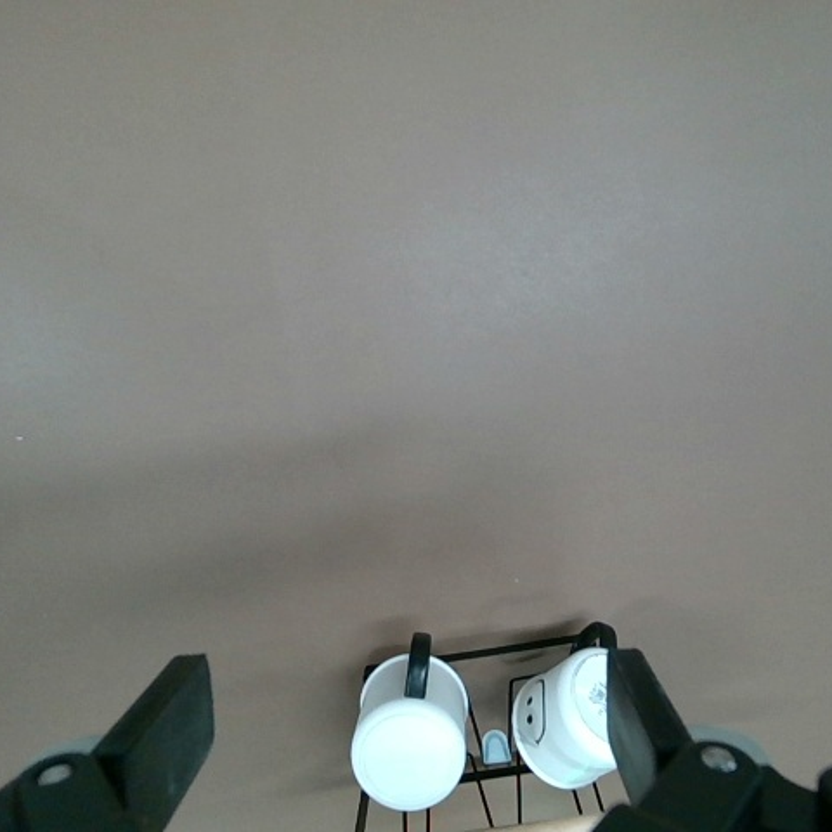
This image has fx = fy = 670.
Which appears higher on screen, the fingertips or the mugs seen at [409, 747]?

The fingertips.

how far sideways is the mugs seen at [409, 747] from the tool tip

Left 2.0 centimeters.

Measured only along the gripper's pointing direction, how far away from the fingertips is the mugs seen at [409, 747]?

30.8 centimeters.

